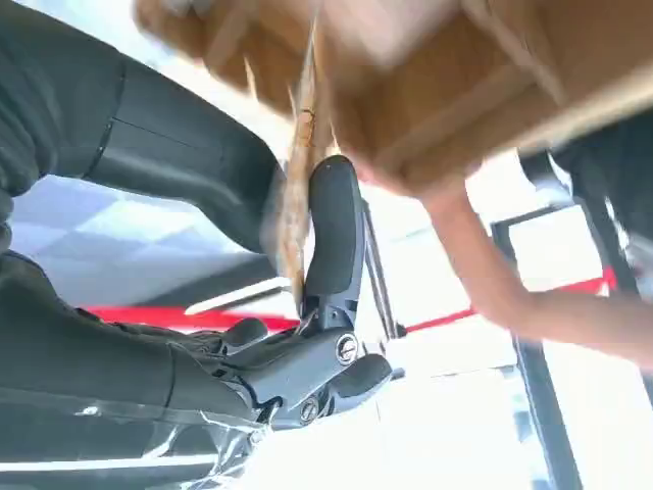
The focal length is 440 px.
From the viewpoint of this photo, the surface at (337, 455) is 315.4 centimetres away.
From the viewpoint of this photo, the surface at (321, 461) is 303.0 centimetres away.
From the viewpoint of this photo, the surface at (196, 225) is 260.1 centimetres away.
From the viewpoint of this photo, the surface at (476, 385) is 336.9 centimetres away.
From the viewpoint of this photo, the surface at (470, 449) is 327.4 centimetres away.
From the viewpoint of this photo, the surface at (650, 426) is 263.4 centimetres away.
